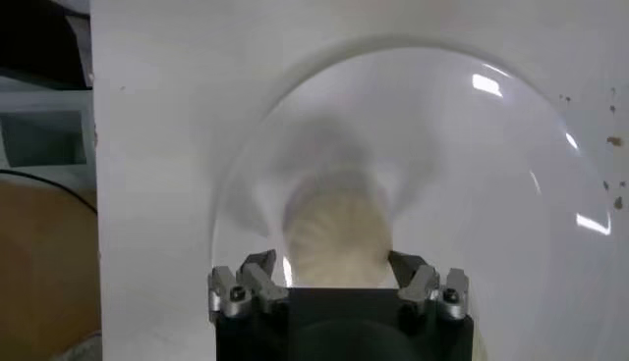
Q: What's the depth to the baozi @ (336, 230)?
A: roughly 0.252 m
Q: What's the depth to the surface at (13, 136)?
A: roughly 0.729 m
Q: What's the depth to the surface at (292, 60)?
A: roughly 0.263 m
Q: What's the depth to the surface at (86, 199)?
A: roughly 0.838 m
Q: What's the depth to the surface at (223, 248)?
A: roughly 0.235 m
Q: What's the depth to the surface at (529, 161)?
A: roughly 0.270 m
